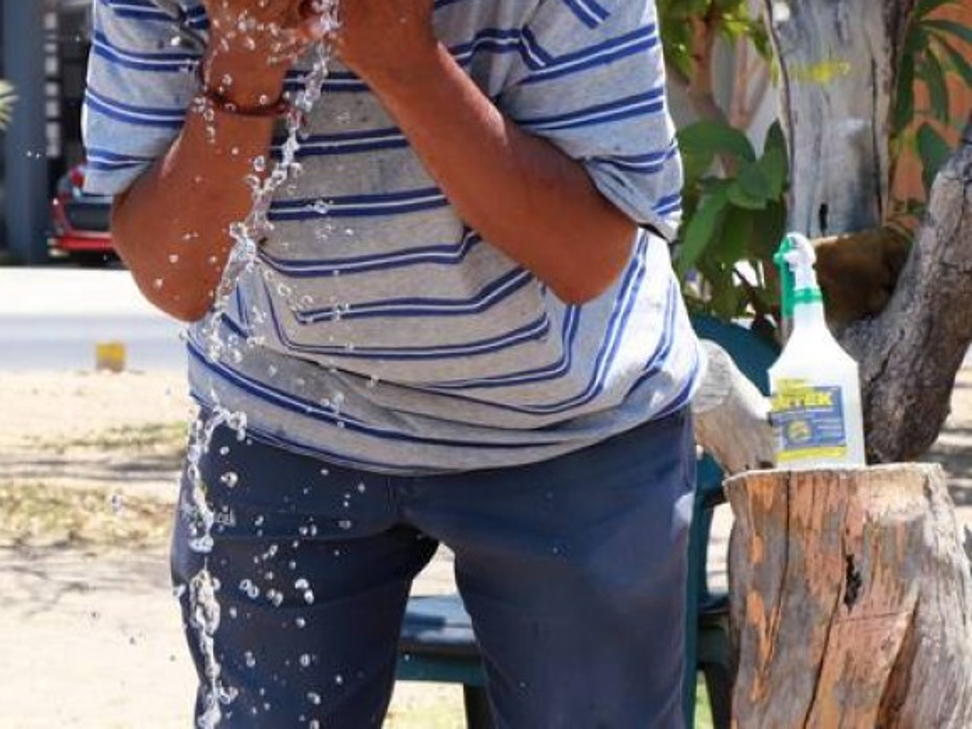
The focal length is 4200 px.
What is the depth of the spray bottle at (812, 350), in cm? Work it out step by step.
Edge pixels: (801, 234), (816, 468)
True span ≈ 27.9 cm
Apparent span = sqrt((816 - 801)^2 + (468 - 234)^2) = 234 px
Depth = focal length * true span / apparent span = 4200 * 27.9 / 234 = 500.8 cm
